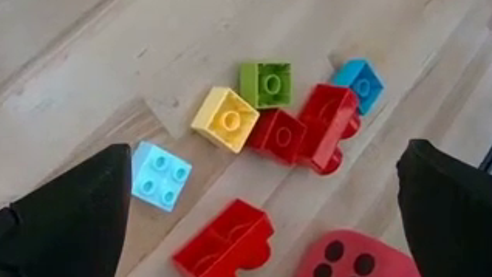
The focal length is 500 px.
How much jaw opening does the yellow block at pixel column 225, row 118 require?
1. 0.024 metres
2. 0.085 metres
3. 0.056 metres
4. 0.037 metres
4. 0.037 metres

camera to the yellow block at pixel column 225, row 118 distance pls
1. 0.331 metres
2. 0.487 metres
1. 0.331 metres

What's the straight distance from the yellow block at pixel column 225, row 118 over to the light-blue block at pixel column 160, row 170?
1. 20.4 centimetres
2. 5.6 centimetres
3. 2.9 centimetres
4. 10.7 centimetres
2. 5.6 centimetres

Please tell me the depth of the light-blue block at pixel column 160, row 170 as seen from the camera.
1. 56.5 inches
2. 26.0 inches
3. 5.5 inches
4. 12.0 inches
4. 12.0 inches

